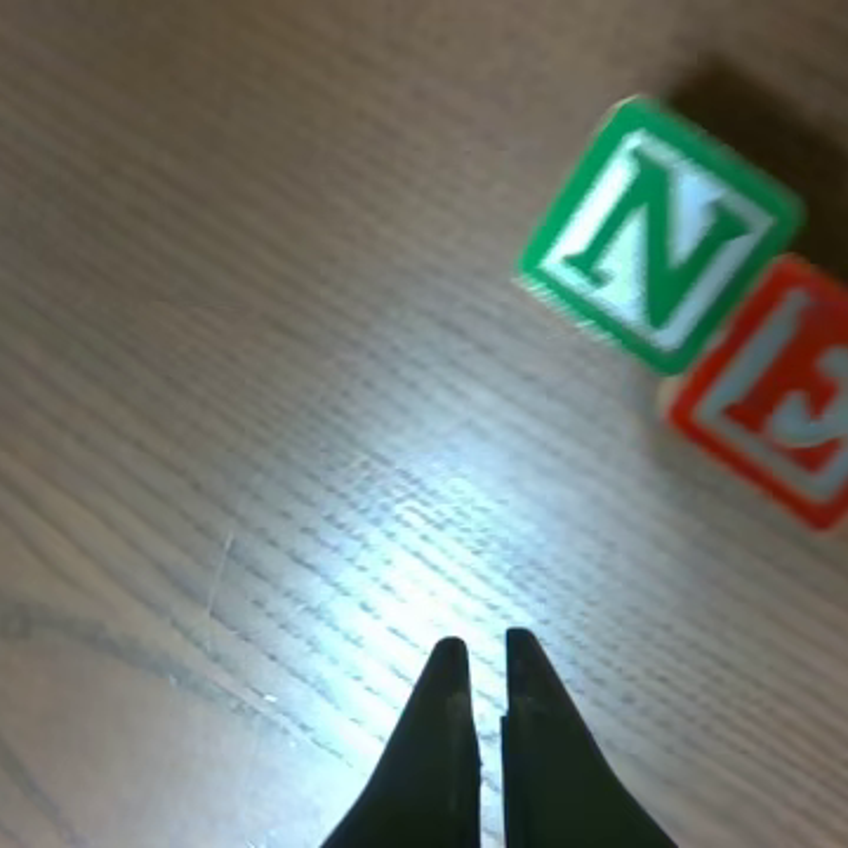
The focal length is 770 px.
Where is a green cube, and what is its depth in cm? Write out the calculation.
Pixel: (663, 234)
Edge pixels: (599, 334), (720, 145)
Span in pixels = sqrt((720 - 599)**2 + (334 - 145)**2) = 224 px
Actual span ~ 3.0 cm
Distance = focal length * actual span / span in pixels = 770 * 3.0 / 224 = 10.3 cm
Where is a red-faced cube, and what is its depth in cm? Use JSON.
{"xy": [818, 392], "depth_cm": 10.5}
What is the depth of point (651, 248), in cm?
10.7
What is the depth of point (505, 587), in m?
0.155
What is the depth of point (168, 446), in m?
0.168
